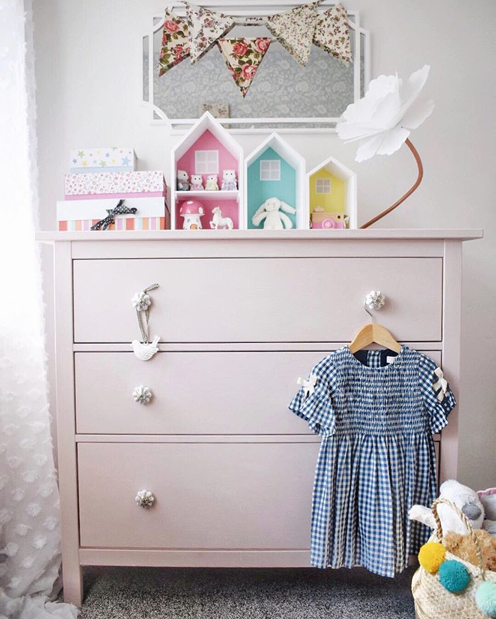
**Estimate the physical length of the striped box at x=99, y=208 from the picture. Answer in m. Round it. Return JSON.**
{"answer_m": 0.3}

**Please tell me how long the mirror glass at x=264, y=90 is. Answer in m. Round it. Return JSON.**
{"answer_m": 0.6}

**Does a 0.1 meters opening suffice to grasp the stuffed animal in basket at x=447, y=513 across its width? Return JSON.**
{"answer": false}

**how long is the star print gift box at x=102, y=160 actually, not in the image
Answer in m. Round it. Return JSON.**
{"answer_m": 0.2}

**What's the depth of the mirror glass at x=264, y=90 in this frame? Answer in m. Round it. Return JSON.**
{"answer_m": 1.8}

